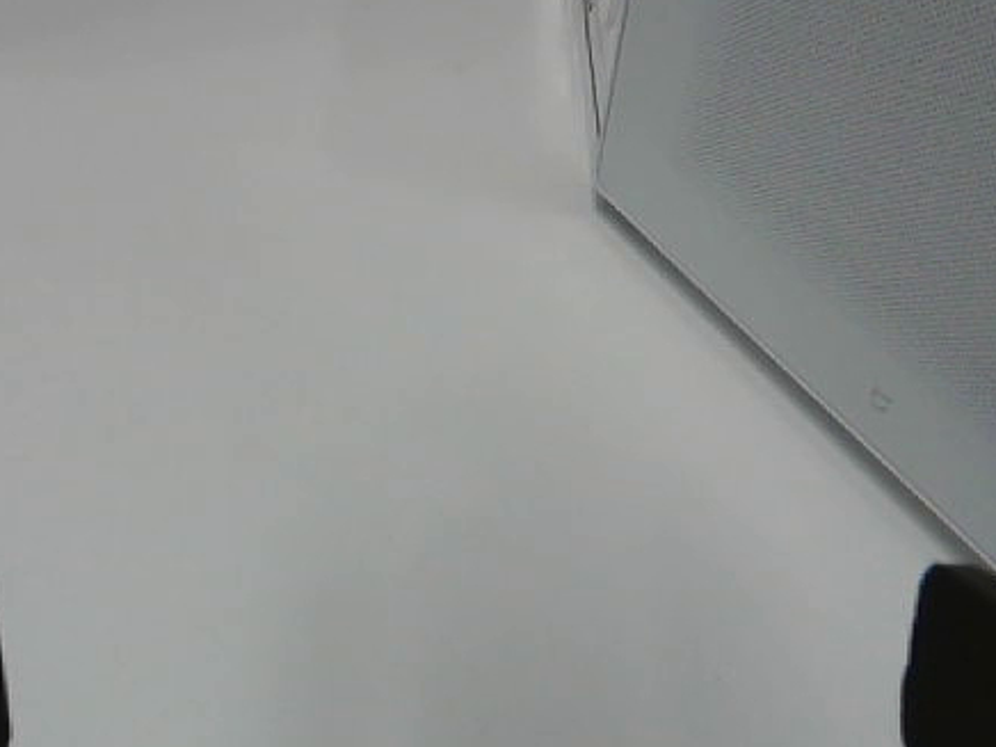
Which way is the microwave seen at 919,199 from the gripper, left or right? Right.
Can you tell how far the microwave seen at 919,199 is from the camera? 0.369 metres.
